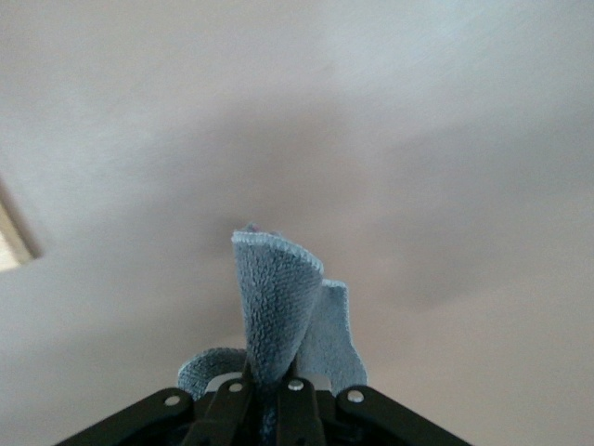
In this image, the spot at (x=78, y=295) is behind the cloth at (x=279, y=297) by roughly 9 inches.
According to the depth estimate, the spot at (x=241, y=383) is 5 inches from the camera.
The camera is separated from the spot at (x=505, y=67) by 10 inches.
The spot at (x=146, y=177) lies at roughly 12 inches from the camera.
